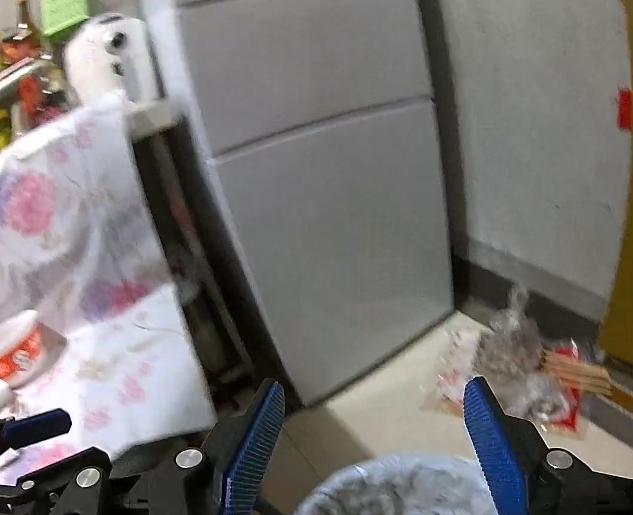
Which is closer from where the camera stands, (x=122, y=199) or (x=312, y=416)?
(x=122, y=199)

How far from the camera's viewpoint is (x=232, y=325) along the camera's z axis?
0.847 m

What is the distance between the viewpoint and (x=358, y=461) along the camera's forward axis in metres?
0.680

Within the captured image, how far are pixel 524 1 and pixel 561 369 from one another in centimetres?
80.8

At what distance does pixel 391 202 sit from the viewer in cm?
76.6

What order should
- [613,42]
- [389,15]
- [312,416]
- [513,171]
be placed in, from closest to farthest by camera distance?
[613,42] < [389,15] < [513,171] < [312,416]

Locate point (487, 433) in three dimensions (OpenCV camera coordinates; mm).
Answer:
(46, 47, 83)

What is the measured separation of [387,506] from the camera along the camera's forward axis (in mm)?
409

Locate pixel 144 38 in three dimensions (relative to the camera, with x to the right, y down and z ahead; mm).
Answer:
(-454, -556, 734)

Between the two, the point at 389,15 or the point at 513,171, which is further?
the point at 513,171

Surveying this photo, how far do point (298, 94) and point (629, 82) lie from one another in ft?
1.925

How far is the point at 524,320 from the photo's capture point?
2.209 ft

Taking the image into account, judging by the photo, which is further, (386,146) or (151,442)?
(386,146)

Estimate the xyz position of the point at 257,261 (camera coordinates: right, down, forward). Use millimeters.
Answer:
(-107, 7, 659)

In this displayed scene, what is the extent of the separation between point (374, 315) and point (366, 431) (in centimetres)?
27.0

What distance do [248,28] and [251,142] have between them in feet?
0.656

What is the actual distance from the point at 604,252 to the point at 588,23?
46.9 centimetres

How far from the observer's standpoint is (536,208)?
0.713m

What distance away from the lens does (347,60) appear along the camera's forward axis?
0.616m

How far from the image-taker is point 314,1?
1.788ft

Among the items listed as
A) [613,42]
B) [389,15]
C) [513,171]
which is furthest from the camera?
[513,171]

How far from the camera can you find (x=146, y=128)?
618 millimetres

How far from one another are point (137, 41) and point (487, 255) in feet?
3.509
